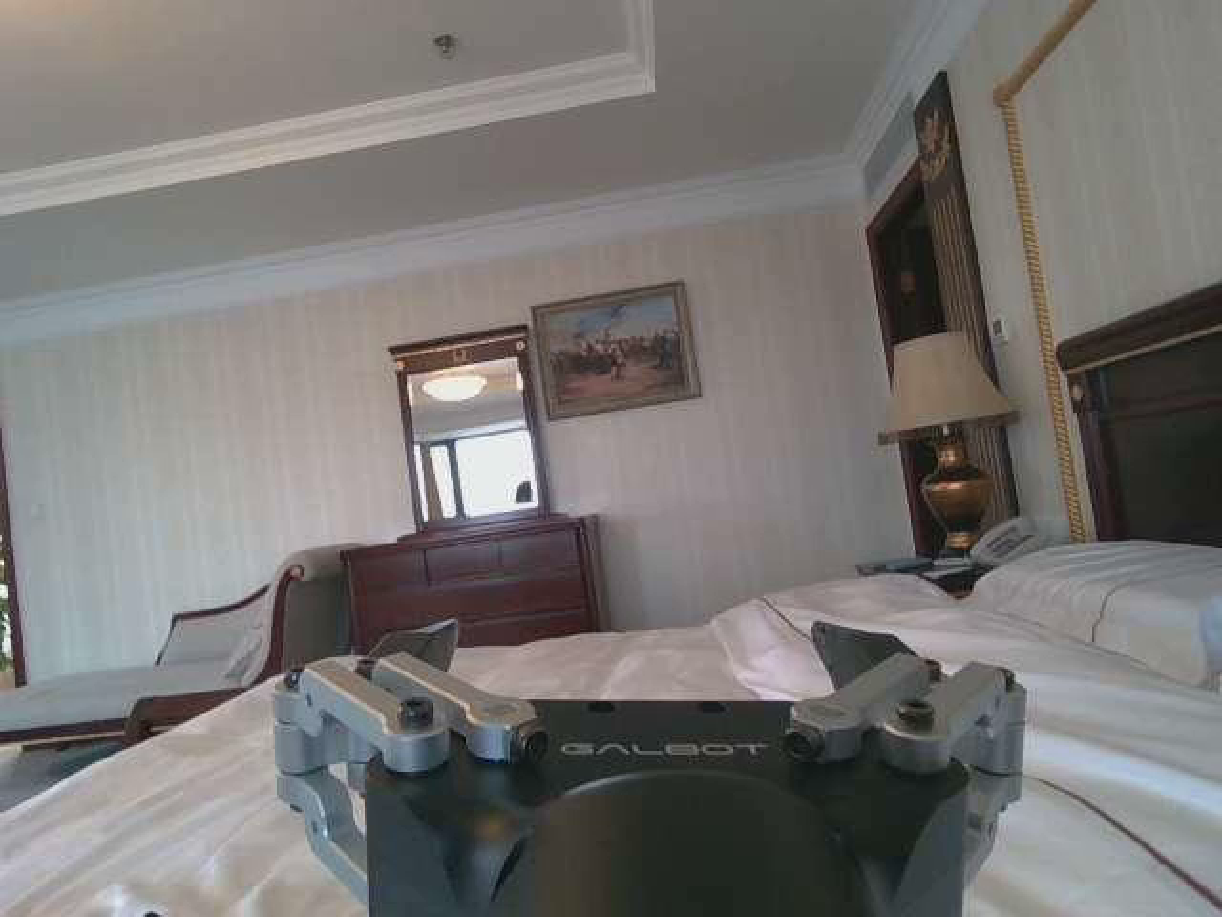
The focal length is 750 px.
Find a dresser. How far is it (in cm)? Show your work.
Position in the image: (520, 581)
Endpoints: (351, 602), (597, 571)
Size in pixels = √((597 - 351)² + (602 - 571)²) = 248 px
True size ≈ 111.6 cm
Distance = focal length × true size / size in pixels = 750 × 111.6 / 248 = 337.5 cm
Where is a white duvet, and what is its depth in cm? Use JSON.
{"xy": [176, 826], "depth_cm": 90.2}
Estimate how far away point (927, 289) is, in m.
3.35
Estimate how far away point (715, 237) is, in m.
3.68
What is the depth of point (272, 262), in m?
3.84
